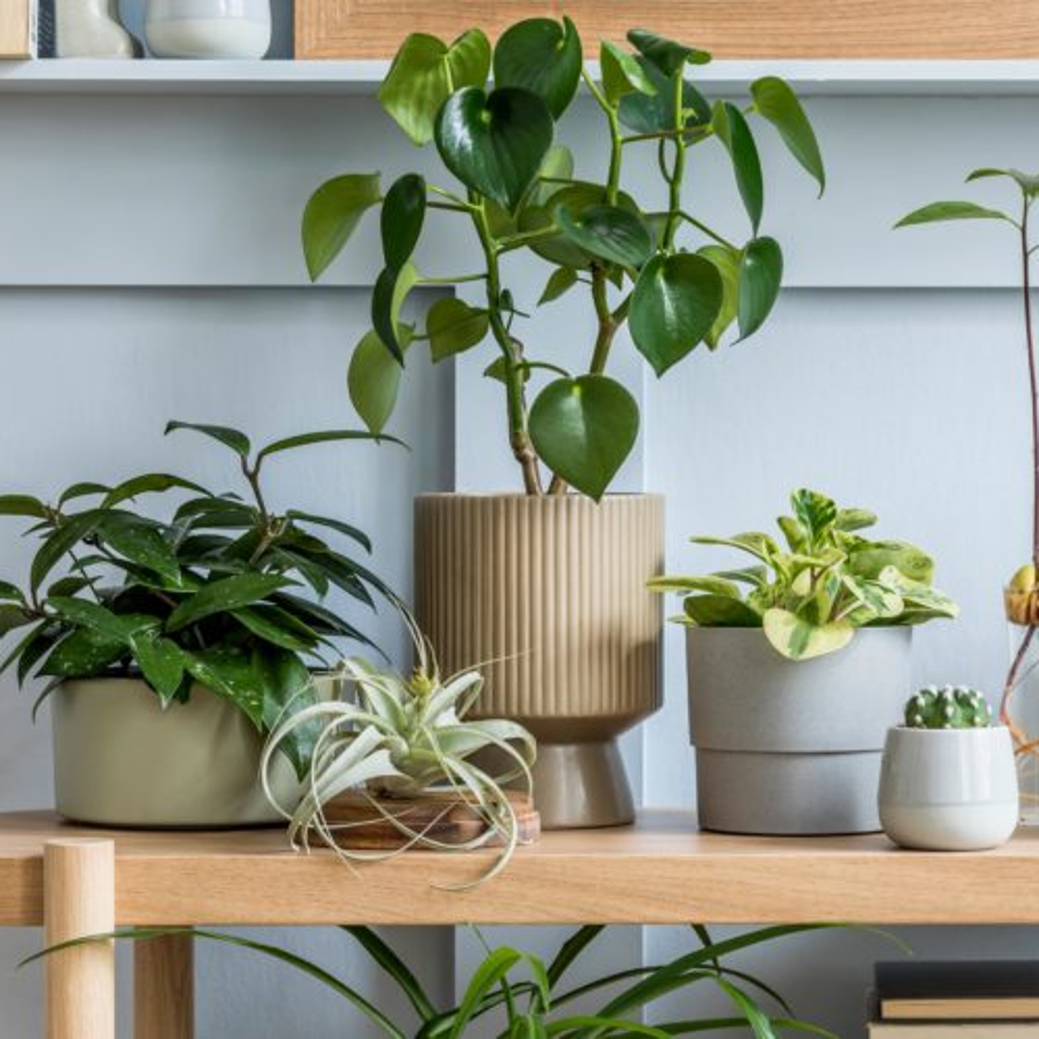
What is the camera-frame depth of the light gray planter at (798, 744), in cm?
252.1
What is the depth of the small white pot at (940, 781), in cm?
245.1
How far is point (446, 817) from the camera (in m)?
2.455
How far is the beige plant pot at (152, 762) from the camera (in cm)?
252.9
